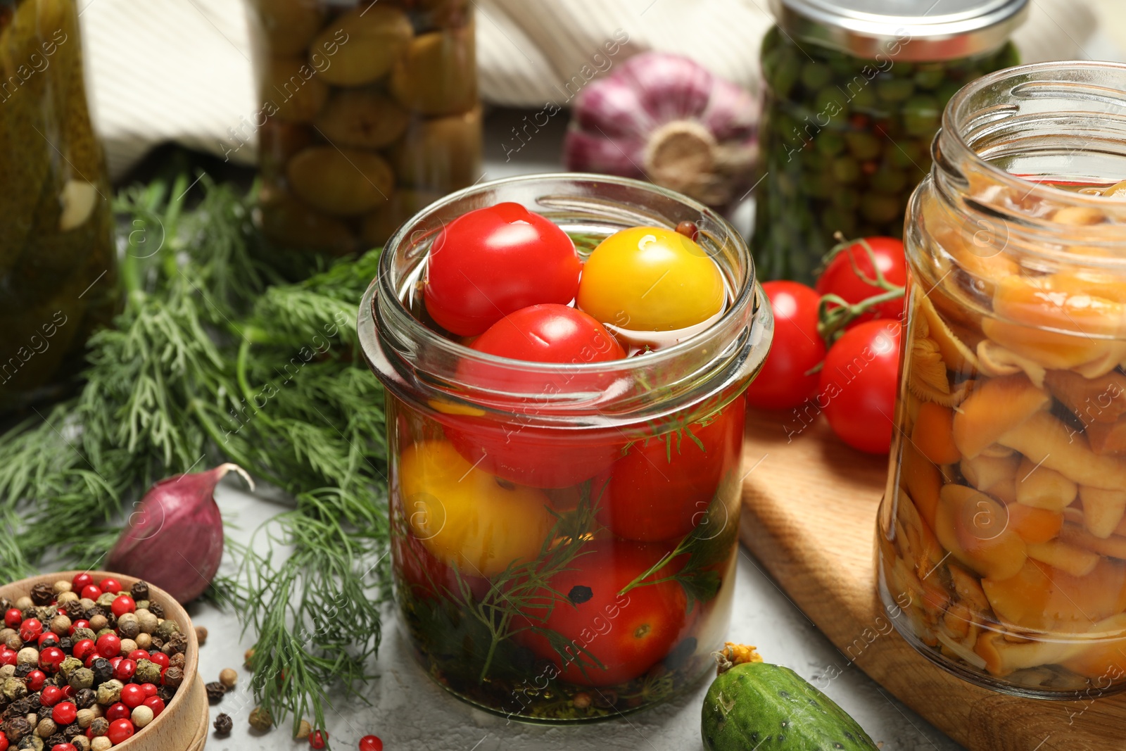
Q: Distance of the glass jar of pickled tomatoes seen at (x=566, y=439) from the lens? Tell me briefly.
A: Depth: 334 millimetres.
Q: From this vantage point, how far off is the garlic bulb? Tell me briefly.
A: Looks like 541 millimetres.
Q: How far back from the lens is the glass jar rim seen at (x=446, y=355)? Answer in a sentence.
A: It's 336 millimetres away.
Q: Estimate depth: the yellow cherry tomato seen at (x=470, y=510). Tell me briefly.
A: Close to 345 millimetres.
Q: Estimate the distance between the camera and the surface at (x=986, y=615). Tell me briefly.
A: Around 353 millimetres.
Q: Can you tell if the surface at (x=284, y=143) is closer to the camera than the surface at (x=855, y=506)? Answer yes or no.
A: no
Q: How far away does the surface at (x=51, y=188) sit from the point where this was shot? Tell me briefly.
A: About 440 millimetres from the camera.
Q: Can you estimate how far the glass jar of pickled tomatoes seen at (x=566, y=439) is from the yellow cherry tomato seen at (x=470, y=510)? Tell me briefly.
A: 26 millimetres
